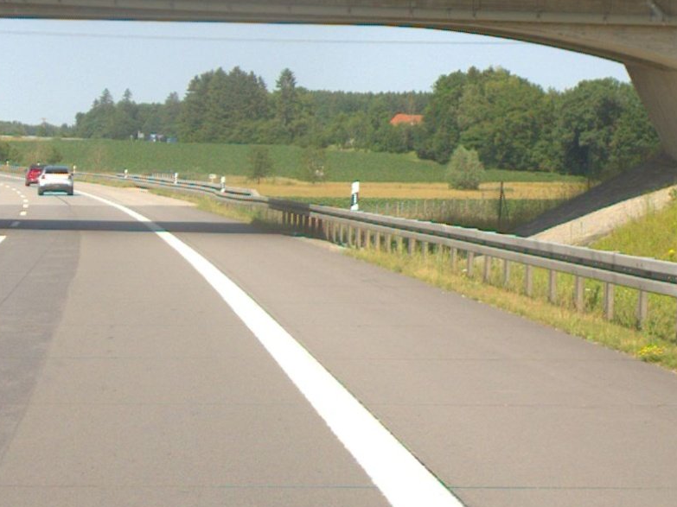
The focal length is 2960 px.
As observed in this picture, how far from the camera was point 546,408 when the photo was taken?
19081 mm

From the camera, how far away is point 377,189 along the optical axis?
5850 cm

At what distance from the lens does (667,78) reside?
6948cm

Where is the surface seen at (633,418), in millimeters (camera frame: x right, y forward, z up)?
(1804, 18321, -1002)

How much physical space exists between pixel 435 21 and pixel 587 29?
25.8 feet

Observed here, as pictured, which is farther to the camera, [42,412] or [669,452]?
[42,412]

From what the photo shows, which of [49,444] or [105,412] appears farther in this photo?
[105,412]

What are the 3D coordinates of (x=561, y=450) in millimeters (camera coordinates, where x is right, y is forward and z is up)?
(1210, 16244, -1064)

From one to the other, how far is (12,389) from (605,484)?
6.70 meters

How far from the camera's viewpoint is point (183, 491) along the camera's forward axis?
1402 cm

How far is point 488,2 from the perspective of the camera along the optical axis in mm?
63914

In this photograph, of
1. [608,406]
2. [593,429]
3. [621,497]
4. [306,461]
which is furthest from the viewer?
[608,406]

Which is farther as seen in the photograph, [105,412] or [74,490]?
[105,412]

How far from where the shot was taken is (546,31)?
68.3 m

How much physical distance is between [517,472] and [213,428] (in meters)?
2.79

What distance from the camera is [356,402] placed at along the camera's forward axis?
762 inches

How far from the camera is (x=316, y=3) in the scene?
6535 cm

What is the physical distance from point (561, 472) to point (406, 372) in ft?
24.1

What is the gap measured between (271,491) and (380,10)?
5090 centimetres

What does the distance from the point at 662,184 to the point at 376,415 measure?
48.6 metres

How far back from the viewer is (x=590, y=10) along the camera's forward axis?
204 feet

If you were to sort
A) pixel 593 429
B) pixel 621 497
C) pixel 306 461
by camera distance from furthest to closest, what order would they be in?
1. pixel 593 429
2. pixel 306 461
3. pixel 621 497

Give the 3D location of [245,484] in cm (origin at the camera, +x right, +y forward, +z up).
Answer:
(-44, 1425, -110)
